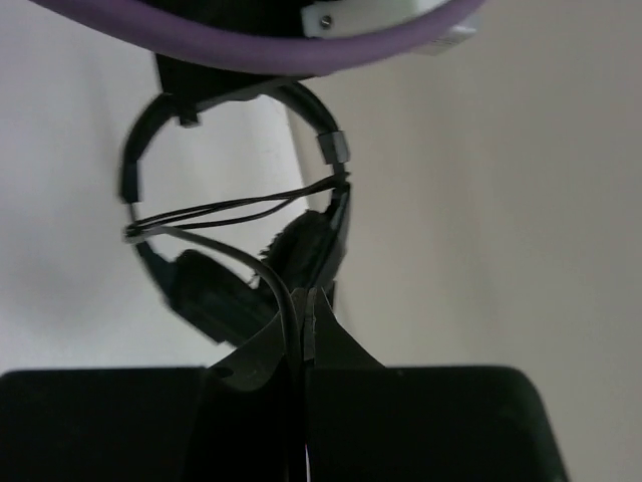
Can you tell how far point [183, 324] is from the camera? Measure in mm.
514
Give me the depth of point [227, 196]. Measure in mm.
598
How far is point [580, 158] from where the picture was taken? Measure in mm.
451
Tell me how far into the scene point [99, 261] sits, measured from the camera. Measure in mm.
450
